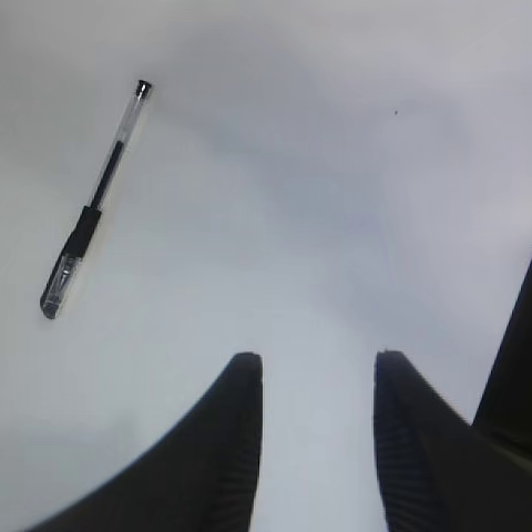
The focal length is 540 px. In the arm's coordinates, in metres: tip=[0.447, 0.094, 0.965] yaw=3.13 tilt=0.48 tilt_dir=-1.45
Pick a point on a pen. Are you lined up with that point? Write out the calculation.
Pen: at (72, 252)
Going straight down, the gripper lands at: (337, 339)
Offset right in the image ≈ -0.155 m
Offset up in the image ≈ 0.050 m
Image right, in the arm's axes = (cos(yaw), sin(yaw)) = (cos(3.13), sin(3.13)) = (-1.000, 0.012)
Image up, in the arm's axes = (-sin(yaw), cos(yaw)) = (-0.012, -1.000)
Move = offset right × image right + offset up × image up = -0.155 × (-1.000, 0.012) + 0.050 × (-0.012, -1.000) = (0.154, -0.052) m
Goal = tip + move = (0.447, 0.094) + (0.154, -0.052) = (0.601, 0.042) m
Distance to move = √(0.154² + (-0.052)²) = 0.163 m
Lined up (within 0.02 m)? 0.163 ≥ 0.02, so no
